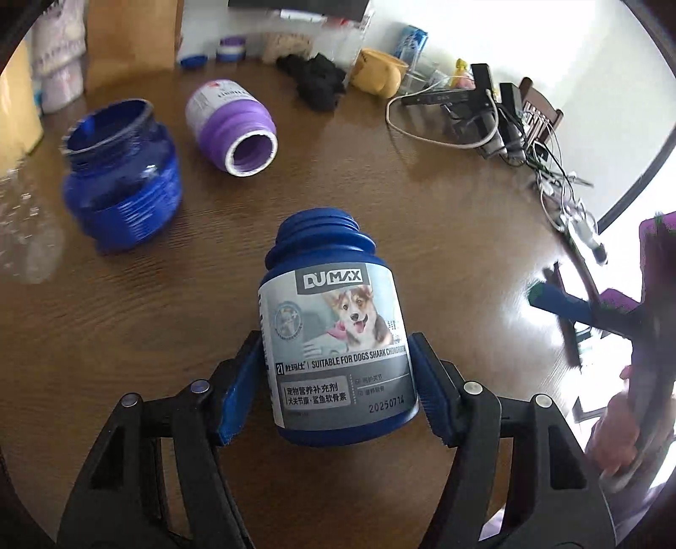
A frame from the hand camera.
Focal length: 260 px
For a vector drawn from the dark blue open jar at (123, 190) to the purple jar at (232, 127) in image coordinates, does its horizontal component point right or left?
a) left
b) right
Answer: b
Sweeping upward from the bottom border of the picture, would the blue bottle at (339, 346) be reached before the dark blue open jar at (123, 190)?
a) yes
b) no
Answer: a
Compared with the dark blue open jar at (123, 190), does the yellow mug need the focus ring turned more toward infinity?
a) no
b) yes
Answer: b
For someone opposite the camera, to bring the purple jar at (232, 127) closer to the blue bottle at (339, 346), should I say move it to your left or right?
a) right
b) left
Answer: b
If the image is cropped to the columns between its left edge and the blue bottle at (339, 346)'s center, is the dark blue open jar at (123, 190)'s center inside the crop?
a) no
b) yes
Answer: b
